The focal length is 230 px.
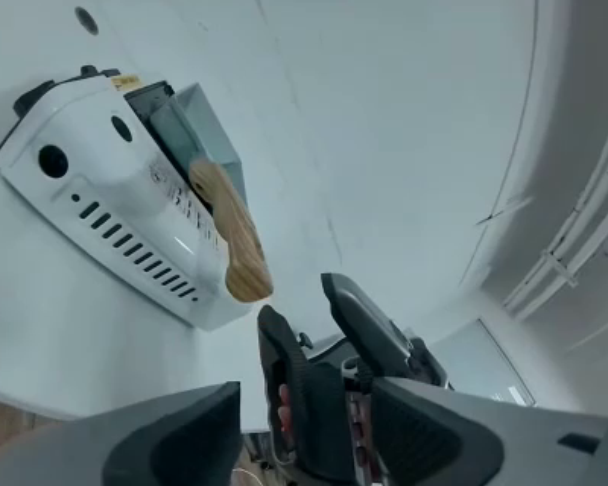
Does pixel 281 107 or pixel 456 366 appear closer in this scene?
pixel 281 107

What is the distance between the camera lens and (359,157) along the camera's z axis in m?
0.751

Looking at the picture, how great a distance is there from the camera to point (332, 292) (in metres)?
0.127

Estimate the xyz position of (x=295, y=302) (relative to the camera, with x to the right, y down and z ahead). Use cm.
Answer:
(-4.5, 31.5, 117.5)

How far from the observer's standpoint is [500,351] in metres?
1.777

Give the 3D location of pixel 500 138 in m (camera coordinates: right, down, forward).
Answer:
(0.947, -0.537, 0.884)

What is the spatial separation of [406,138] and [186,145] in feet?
2.528

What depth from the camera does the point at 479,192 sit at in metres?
1.097

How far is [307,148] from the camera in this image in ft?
2.223

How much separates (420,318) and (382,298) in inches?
39.31

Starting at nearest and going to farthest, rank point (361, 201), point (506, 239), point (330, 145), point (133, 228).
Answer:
point (133, 228) < point (330, 145) < point (361, 201) < point (506, 239)

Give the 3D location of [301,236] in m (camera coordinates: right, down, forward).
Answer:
(-0.009, -0.027, 0.893)

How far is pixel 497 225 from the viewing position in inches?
56.56

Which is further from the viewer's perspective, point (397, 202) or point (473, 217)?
point (473, 217)

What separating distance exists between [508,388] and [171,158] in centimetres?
295.2

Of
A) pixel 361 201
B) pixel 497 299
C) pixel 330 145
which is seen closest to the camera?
pixel 330 145

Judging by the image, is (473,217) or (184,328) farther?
(473,217)

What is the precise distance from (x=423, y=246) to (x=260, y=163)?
3.406 feet

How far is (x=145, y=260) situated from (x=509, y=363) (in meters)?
2.948

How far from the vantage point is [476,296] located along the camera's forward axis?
2.208 meters

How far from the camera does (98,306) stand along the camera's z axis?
14.5 centimetres

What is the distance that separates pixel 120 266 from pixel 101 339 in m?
0.062

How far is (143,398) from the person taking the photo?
0.453ft
